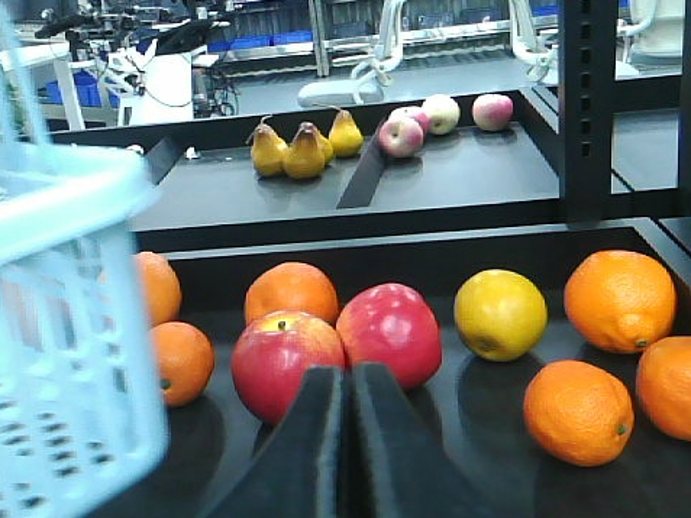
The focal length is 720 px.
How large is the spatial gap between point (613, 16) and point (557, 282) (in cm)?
28.6

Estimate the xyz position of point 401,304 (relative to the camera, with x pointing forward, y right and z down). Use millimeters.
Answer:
(615, 49, 39)

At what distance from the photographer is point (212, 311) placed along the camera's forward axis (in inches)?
33.27

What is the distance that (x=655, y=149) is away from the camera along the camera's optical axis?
1227 millimetres

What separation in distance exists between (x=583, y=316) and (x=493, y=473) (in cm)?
19.2

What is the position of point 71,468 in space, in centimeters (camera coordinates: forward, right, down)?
(35.8, -13.4, 10.3)

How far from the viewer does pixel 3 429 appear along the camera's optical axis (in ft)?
1.055

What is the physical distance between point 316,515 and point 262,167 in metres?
1.291

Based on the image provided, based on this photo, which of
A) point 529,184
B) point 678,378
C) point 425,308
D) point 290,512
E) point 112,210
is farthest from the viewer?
point 529,184

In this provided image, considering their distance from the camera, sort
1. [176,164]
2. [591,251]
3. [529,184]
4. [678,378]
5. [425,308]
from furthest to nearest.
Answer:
1. [176,164]
2. [529,184]
3. [591,251]
4. [425,308]
5. [678,378]

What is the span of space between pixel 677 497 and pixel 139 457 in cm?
35.2

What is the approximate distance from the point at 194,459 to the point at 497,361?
0.921ft

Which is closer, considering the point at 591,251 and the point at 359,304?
the point at 359,304

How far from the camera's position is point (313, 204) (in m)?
1.164

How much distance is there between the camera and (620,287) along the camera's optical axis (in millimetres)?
630

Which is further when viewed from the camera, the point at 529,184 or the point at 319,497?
the point at 529,184

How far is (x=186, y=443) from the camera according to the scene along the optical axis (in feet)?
2.024

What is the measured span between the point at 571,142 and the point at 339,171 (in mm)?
612

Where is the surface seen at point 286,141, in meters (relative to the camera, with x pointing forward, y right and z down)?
(1.584, -0.129, -0.261)

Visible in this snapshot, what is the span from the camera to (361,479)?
96 millimetres

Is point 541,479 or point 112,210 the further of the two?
point 541,479

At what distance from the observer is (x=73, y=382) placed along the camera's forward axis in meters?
0.345

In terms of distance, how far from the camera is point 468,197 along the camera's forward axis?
3.626 ft
